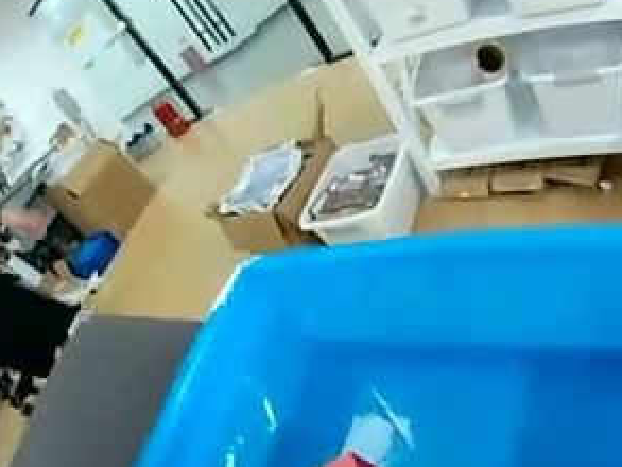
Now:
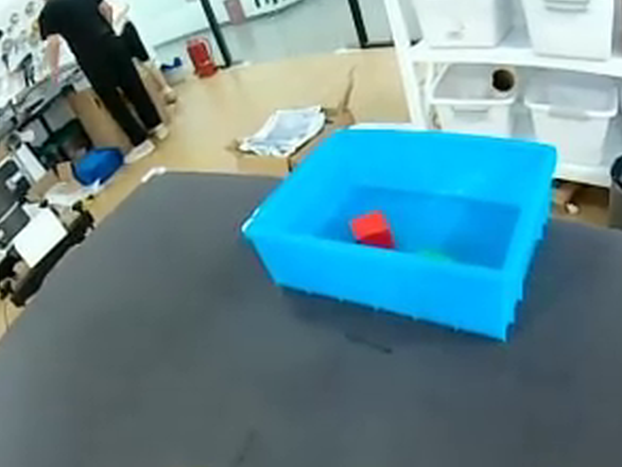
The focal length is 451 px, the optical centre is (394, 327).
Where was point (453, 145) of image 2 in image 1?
[465, 252]
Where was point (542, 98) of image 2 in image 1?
[540, 68]
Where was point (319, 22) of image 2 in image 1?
[277, 49]
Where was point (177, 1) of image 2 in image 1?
[128, 68]
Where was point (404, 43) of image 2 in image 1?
[363, 46]
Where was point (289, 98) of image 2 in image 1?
[265, 136]
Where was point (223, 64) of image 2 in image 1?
[194, 118]
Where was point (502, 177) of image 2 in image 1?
[589, 299]
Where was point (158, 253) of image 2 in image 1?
out of view
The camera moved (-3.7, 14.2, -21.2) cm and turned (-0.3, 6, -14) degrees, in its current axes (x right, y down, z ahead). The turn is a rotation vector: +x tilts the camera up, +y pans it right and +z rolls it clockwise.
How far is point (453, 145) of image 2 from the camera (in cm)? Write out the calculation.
In image 1: (465, 252)
Lens distortion: too large to triangulate
Depth by eye ≈ 38.5 cm
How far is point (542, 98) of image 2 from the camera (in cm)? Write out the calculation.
In image 1: (540, 68)
Lens distortion: too large to triangulate
Depth by eye ≈ 129.7 cm
